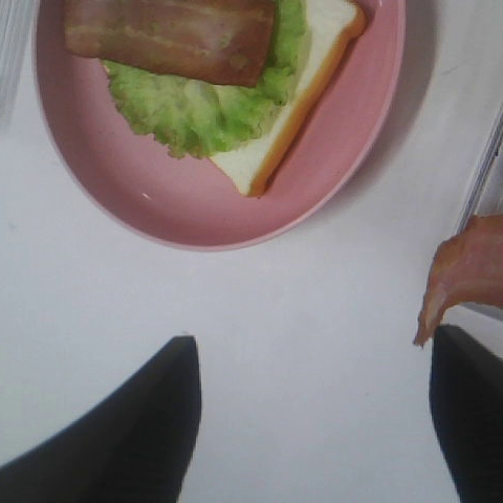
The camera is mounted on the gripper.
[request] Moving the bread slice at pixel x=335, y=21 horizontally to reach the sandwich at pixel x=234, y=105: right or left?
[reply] left
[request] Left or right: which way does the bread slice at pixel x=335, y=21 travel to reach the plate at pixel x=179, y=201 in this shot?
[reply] left
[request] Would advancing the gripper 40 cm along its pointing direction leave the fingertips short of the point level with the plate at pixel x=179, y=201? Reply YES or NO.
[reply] NO
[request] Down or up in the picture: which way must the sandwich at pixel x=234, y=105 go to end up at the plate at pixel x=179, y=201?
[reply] down
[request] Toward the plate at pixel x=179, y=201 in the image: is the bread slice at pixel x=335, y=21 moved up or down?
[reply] down
